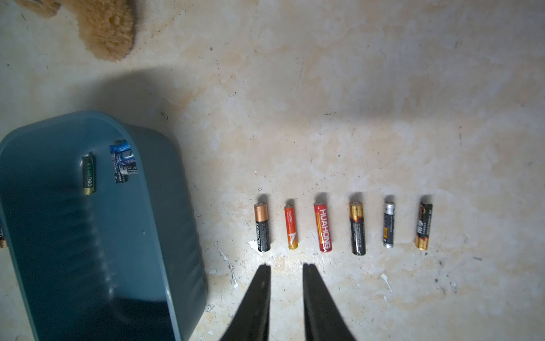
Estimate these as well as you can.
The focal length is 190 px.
Looking at the gripper, is the black-green battery @ (88, 160) off to its left or its right?

left

In the approach direction, what's the distance between the fingertips and the black-green battery @ (88, 160)? Measure in mm.

145

